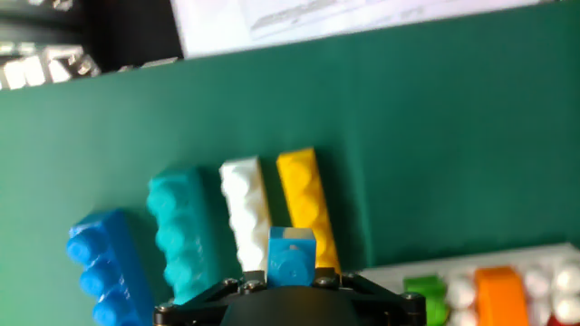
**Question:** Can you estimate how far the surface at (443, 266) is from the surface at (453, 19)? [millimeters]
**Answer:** About 223mm apart.

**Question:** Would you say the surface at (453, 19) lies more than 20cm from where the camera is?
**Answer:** yes

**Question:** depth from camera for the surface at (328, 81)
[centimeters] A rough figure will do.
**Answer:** That's 36cm.

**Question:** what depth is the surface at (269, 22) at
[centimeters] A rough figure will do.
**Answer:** The surface at (269, 22) sits about 35cm away.

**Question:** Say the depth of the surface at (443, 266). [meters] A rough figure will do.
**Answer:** Close to 0.39m.

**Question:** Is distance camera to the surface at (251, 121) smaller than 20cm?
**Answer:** no

